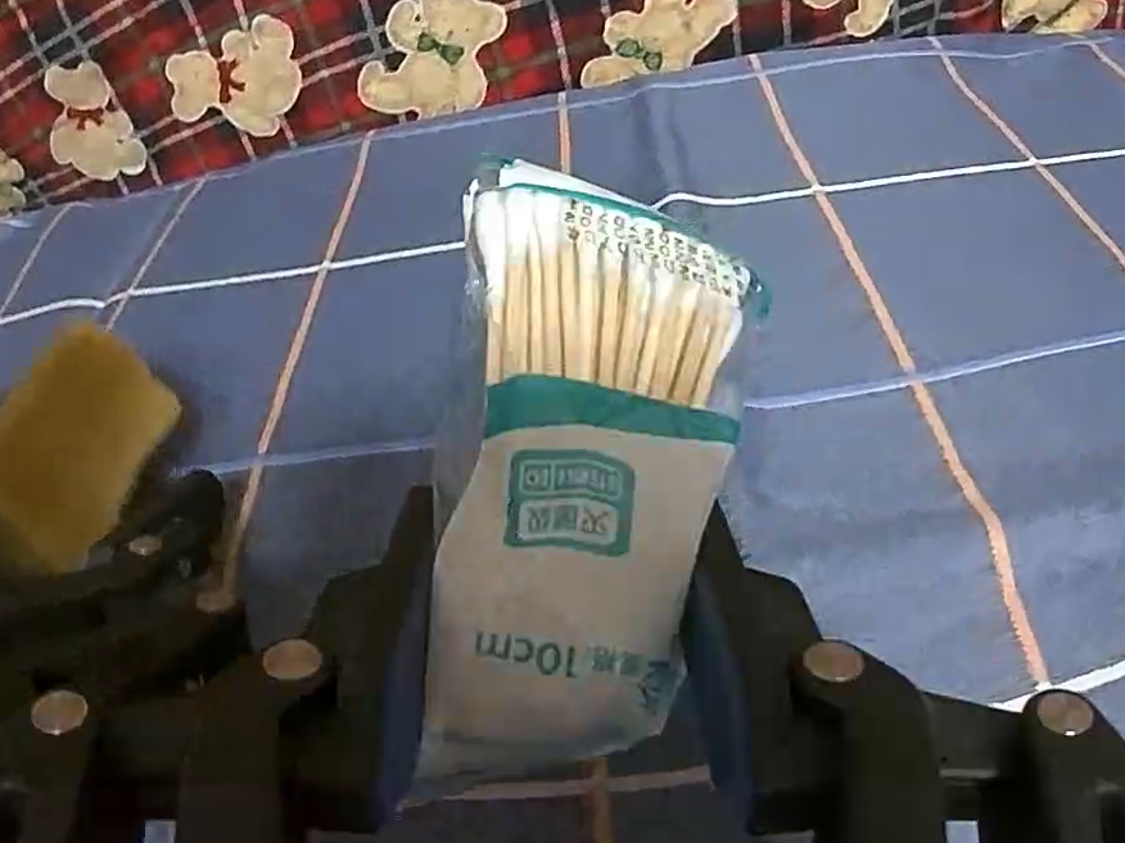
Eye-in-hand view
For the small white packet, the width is 40 millimetres.
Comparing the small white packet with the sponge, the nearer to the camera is the small white packet.
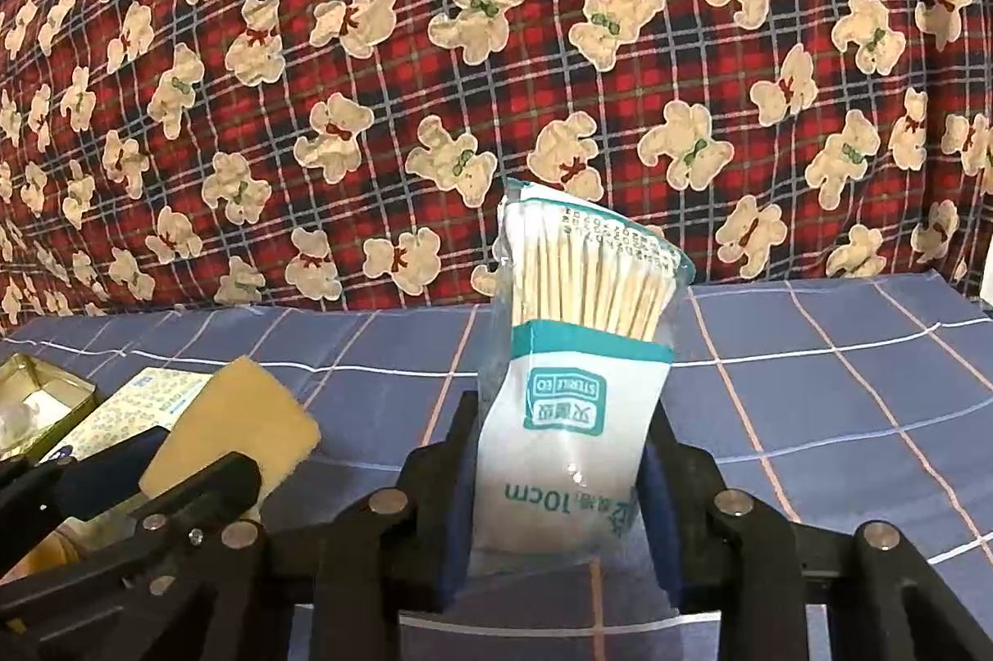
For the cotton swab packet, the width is 41 millimetres.
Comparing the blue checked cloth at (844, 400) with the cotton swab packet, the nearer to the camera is the cotton swab packet.
